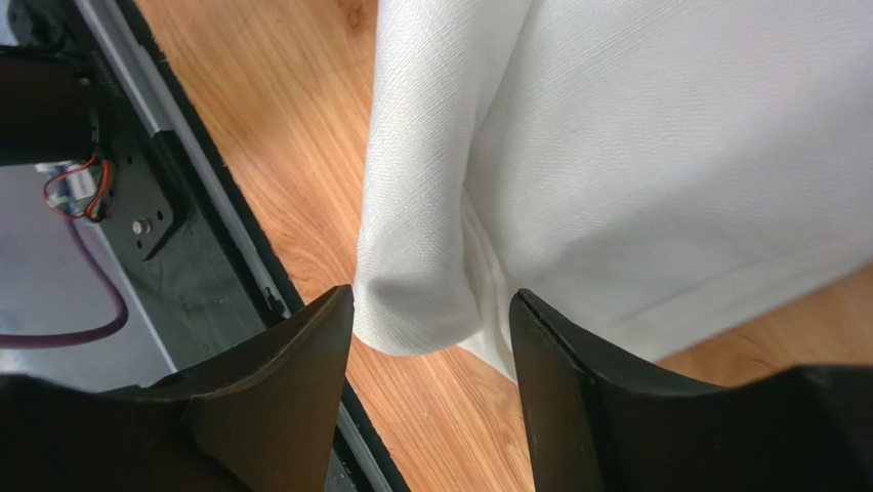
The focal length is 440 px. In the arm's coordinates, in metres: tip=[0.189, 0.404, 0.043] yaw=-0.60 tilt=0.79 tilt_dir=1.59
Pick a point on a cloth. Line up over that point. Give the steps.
Cloth: pixel (619, 148)
Going straight down, the gripper lands at: (440, 288)
Gap right in the picture ≈ 0.052 m
Gap up in the picture ≈ 0.049 m
Picture right, in the arm's axes = (cos(yaw), sin(yaw)) = (cos(-0.60), sin(-0.60)) = (0.825, -0.565)
Picture up, in the arm's axes = (-sin(yaw), cos(yaw)) = (0.565, 0.825)
Move = gap right * picture right + gap up * picture up = 0.052 * (0.825, -0.565) + 0.049 * (0.565, 0.825) = (0.071, 0.011) m
Target = tip + move = (0.189, 0.404) + (0.071, 0.011) = (0.260, 0.415) m
Length of the move = sqrt(0.071^2 + 0.011^2) = 0.072 m
Lined up already (within 0.02 m)? 0.072 >= 0.02, so no
